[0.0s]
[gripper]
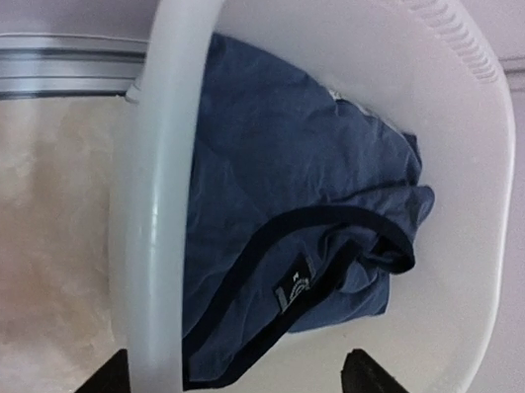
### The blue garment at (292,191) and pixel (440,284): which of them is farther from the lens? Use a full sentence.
Of the blue garment at (292,191) and pixel (440,284), the one farther from the camera is pixel (440,284).

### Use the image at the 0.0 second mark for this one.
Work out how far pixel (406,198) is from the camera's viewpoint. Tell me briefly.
The picture puts pixel (406,198) at a depth of 31.0 centimeters.

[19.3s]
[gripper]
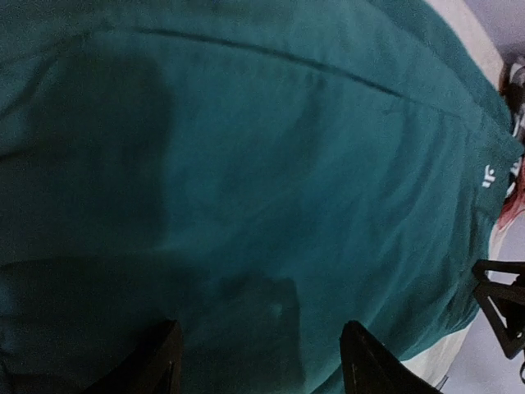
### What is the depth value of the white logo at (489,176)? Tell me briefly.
The white logo at (489,176) sits 28.4 centimeters from the camera.

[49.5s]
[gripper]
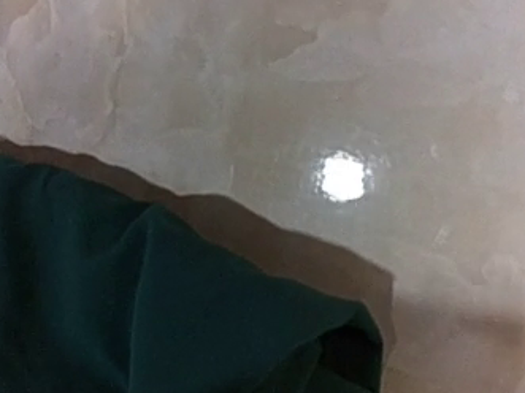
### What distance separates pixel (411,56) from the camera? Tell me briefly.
The camera sees pixel (411,56) at a depth of 11.5 centimeters.

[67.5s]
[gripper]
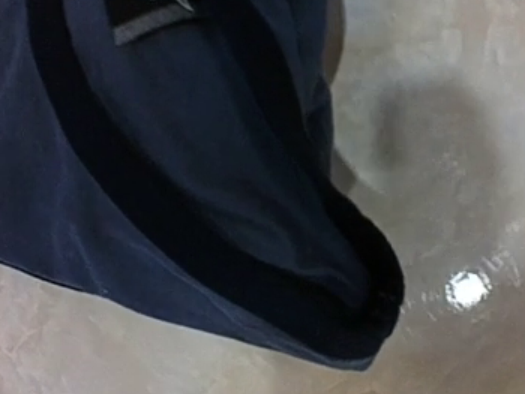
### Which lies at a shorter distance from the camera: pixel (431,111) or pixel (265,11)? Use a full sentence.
From the camera's viewpoint, the closer of pixel (431,111) and pixel (265,11) is pixel (265,11).

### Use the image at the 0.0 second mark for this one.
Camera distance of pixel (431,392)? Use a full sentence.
The estimated depth of pixel (431,392) from the camera is 22.6 centimeters.

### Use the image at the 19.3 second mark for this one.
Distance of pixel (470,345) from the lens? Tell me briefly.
The z-distance from the camera to pixel (470,345) is 50.5 centimeters.

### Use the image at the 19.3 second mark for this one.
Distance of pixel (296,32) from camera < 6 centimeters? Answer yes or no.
no

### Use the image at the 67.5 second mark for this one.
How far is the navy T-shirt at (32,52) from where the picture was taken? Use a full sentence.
The camera's distance to the navy T-shirt at (32,52) comes out to 15.3 centimeters.

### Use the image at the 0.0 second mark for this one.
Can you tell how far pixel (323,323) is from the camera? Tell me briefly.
The distance between the lens and pixel (323,323) is 28.6 centimeters.

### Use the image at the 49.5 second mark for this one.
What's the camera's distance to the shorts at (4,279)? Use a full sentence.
In camera coordinates, the shorts at (4,279) have a depth of 12.6 centimeters.

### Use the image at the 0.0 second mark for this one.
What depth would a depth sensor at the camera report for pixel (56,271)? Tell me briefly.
The camera's distance to pixel (56,271) comes out to 17.0 centimeters.

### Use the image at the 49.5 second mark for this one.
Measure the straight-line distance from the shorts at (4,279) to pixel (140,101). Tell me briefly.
The shorts at (4,279) and pixel (140,101) are 6.0 centimeters apart.

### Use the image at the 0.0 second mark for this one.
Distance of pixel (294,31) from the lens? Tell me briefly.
In camera coordinates, pixel (294,31) has a depth of 18.3 centimeters.

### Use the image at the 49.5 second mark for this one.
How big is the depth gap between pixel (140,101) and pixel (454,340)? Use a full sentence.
With pixel (454,340) set to zero depth, pixel (140,101) sits at 2.6 centimeters.

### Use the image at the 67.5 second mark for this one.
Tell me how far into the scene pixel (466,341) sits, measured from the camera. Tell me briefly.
Measured from the camera, pixel (466,341) is 19.3 centimeters away.

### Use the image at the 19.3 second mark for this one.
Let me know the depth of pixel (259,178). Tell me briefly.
The camera is separated from pixel (259,178) by 11.1 centimeters.

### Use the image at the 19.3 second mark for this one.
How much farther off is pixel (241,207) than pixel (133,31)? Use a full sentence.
Along the optical axis, pixel (241,207) is offset behind pixel (133,31) by 3.7 centimeters.

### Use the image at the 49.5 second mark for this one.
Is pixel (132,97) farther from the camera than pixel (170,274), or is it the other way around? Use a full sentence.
Comparing pixel (132,97) with pixel (170,274), the object at greater depth is pixel (132,97).

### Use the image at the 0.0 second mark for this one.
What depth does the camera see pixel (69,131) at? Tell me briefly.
The camera is separated from pixel (69,131) by 17.2 centimeters.

